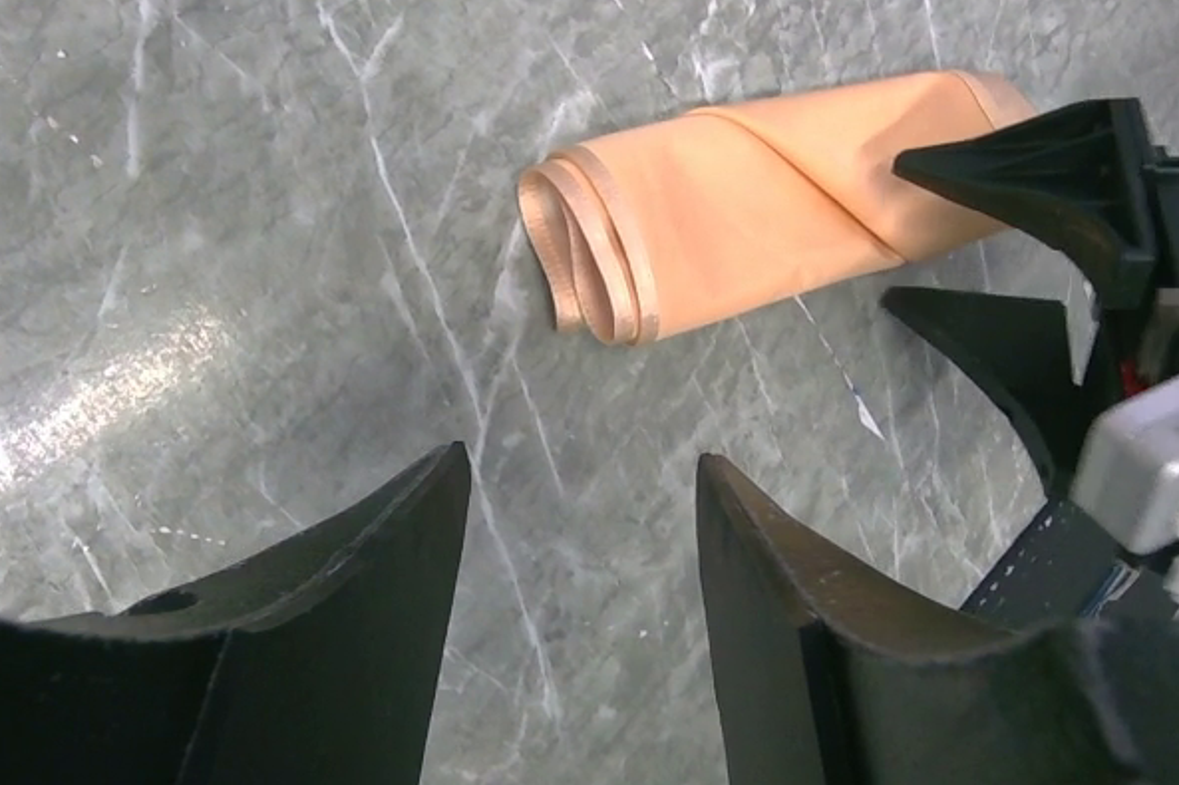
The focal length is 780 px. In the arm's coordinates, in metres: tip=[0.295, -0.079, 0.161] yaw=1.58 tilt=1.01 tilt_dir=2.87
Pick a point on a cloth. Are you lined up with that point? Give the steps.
Cloth: at (669, 227)
Going straight down, the gripper lands at: (435, 447)
Error right in the picture ≈ 0.079 m
Error up in the picture ≈ 0.082 m
Picture right, in the arm's axes = (cos(yaw), sin(yaw)) = (cos(1.58), sin(1.58)) = (-0.009, 1.000)
Picture up, in the arm's axes = (-sin(yaw), cos(yaw)) = (-1.000, -0.009)
Move = error right × picture right + error up × picture up = 0.079 × (-0.009, 1.000) + 0.082 × (-1.000, -0.009) = (-0.083, 0.078) m
Target = tip + move = (0.295, -0.079) + (-0.083, 0.078) = (0.212, -0.001) m
Length of the move = √((-0.083)² + 0.078²) = 0.114 m
Lined up (within 0.02 m)? 0.114 ≥ 0.02, so no
